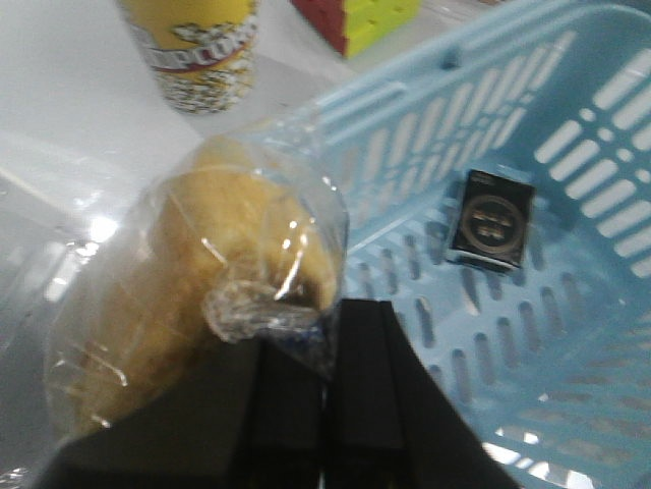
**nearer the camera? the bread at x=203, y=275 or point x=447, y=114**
bread at x=203, y=275

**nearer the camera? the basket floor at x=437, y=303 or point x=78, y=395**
point x=78, y=395

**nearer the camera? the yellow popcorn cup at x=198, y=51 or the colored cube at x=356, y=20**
yellow popcorn cup

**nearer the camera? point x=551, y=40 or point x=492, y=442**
point x=551, y=40

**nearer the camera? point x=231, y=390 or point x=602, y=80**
point x=231, y=390

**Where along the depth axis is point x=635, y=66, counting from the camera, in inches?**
12.1

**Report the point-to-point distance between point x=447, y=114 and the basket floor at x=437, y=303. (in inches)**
6.0

